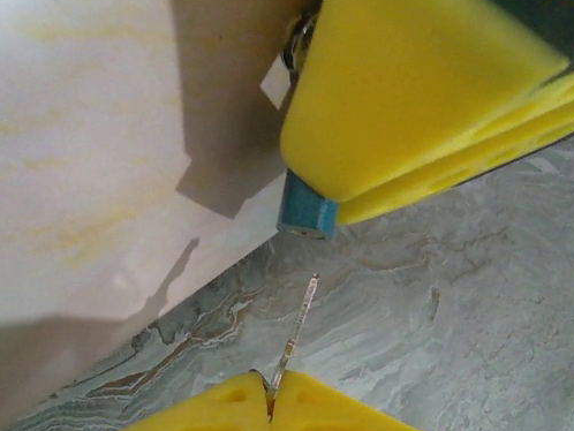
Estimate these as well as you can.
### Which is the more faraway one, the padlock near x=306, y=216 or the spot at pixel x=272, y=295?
The spot at pixel x=272, y=295 is the farther one.

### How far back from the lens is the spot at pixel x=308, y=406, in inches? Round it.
Roughly 3 in from the viewpoint.

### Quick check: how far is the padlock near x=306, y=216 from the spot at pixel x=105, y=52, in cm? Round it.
4 cm

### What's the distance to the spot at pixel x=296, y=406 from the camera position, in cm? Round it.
That's 8 cm.

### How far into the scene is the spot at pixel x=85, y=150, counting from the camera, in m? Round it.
The camera is 0.07 m from the spot at pixel x=85, y=150.

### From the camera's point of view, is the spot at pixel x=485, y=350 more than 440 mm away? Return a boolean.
false

